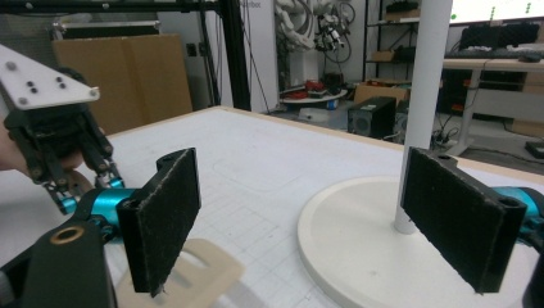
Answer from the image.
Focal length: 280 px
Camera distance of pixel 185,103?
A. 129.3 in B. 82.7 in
B
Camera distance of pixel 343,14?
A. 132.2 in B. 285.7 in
A
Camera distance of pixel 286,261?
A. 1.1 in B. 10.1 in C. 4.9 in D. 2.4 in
B
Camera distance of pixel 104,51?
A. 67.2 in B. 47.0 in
A
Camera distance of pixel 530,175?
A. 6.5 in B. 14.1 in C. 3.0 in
B
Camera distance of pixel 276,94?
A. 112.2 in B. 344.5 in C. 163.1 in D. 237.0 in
A
